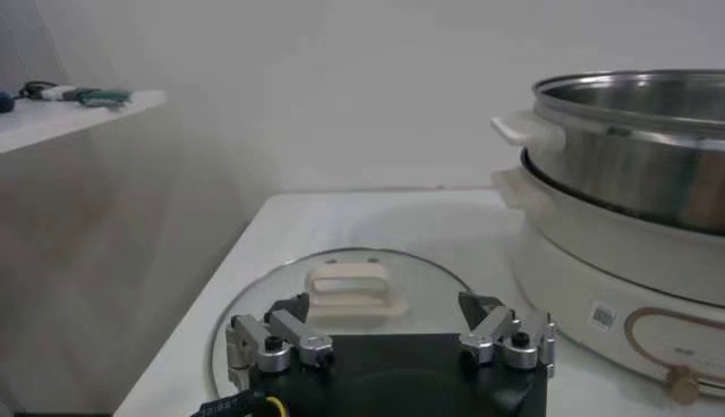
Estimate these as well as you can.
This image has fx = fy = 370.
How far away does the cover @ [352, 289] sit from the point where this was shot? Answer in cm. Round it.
around 38 centimetres
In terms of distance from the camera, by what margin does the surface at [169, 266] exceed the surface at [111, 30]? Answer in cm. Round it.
around 19 centimetres
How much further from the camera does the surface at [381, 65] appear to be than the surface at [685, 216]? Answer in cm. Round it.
around 37 centimetres
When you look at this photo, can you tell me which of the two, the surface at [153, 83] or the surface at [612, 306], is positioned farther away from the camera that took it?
the surface at [153, 83]
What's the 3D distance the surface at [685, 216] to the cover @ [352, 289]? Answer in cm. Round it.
around 27 centimetres
